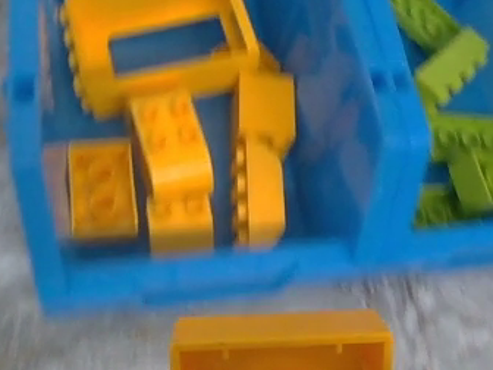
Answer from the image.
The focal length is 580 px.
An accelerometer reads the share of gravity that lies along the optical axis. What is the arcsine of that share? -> 63°
